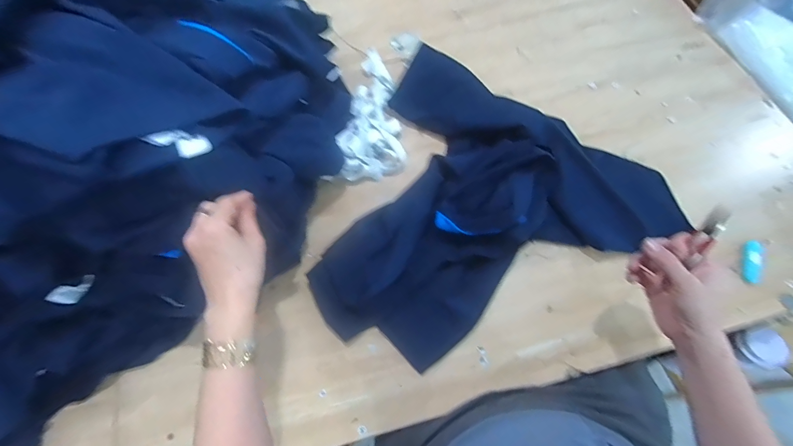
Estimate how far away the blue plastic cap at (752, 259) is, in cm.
52.8
